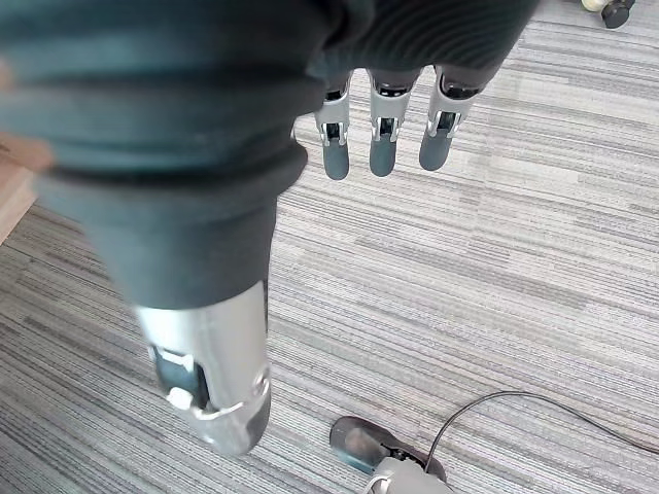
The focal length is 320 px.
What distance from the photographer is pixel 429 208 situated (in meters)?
0.647

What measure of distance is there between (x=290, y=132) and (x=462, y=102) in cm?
10.9

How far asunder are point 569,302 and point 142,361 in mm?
759

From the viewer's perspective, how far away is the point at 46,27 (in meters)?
0.039

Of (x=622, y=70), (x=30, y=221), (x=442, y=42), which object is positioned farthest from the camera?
(x=30, y=221)

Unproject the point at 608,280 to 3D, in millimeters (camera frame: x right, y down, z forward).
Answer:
(494, 30, 545)

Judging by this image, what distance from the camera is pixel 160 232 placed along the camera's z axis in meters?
0.054

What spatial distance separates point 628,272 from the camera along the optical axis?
545 mm

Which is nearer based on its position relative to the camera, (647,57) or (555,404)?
(555,404)

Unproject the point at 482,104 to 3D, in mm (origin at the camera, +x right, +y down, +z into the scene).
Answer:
(375, -353, 727)

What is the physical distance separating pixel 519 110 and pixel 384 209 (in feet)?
1.233

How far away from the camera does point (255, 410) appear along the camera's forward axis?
0.083 m

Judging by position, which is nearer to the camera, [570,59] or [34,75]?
[34,75]

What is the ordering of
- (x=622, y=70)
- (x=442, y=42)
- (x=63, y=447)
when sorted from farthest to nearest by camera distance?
(x=622, y=70)
(x=63, y=447)
(x=442, y=42)

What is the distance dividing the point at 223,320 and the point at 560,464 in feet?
2.018

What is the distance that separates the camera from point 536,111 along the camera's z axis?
27.51 inches

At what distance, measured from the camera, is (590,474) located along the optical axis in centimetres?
45.6

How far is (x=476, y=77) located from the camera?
11.0 cm

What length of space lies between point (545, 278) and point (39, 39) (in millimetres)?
681

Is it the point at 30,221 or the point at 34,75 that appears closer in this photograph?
the point at 34,75

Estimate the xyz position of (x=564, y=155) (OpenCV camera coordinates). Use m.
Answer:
(0.499, -0.213, 0.648)

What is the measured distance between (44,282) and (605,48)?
1372 millimetres

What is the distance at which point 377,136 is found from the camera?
175 mm
